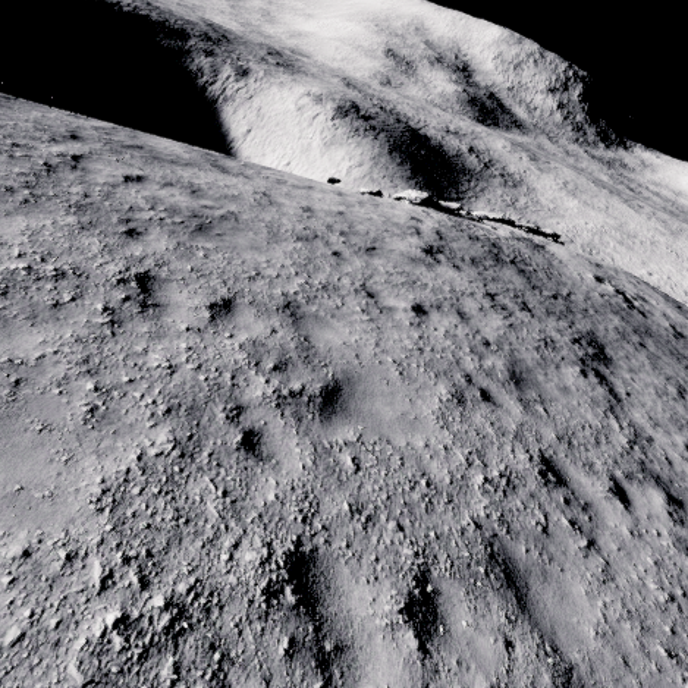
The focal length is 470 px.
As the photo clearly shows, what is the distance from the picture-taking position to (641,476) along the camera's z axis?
24.1 feet

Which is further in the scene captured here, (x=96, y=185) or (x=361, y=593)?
(x=96, y=185)

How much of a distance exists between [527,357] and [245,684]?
777 cm

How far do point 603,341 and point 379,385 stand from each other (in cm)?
835

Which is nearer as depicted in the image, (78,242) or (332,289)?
(78,242)

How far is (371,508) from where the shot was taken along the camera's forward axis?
4483 millimetres

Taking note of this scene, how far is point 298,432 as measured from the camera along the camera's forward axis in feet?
16.0

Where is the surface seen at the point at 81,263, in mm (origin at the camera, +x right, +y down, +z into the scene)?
(-3308, -1018, 5566)

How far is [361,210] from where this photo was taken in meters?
13.5

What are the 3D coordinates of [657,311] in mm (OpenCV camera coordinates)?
(11137, -1178, 18189)

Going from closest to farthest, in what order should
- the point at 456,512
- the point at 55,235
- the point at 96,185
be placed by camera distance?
the point at 456,512 < the point at 55,235 < the point at 96,185

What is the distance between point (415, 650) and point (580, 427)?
532 cm

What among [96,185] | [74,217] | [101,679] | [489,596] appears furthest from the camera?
[96,185]

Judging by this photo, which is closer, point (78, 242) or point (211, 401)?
point (211, 401)

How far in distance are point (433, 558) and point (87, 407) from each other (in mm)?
3370

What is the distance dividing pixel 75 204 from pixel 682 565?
927 centimetres

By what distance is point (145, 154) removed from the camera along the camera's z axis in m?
10.0

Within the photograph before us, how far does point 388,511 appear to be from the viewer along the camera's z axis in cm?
455

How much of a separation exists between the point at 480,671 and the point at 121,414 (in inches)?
139

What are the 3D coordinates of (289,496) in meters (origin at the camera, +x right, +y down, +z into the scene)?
(-0.50, 1.36, 4.16)

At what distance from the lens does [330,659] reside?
3223mm

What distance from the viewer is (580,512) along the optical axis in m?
5.91

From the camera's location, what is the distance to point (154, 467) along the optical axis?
148 inches
